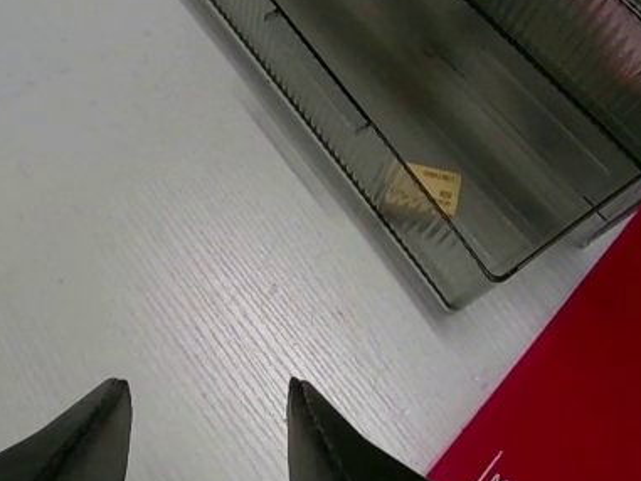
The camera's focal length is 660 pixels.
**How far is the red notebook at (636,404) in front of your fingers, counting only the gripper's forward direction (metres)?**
about 0.080 metres

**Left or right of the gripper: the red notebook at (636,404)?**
right

